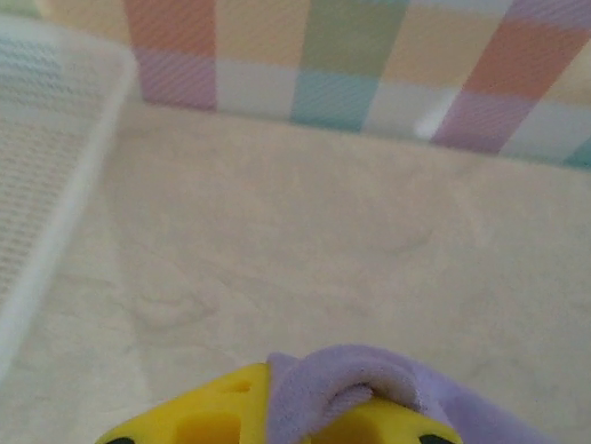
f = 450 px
the spot at (350, 86) observed depth = 0.491 m
the spot at (310, 307) vs the spot at (361, 410) nearer camera = the spot at (361, 410)
depth of the spot at (394, 250) = 0.471 m
the spot at (257, 300) camera range = 0.424 m
real distance the spot at (397, 42) to the spot at (257, 300) = 0.283 m
the spot at (397, 42) depth from viewpoint = 0.441 m
the spot at (9, 287) z distance from camera = 0.391 m
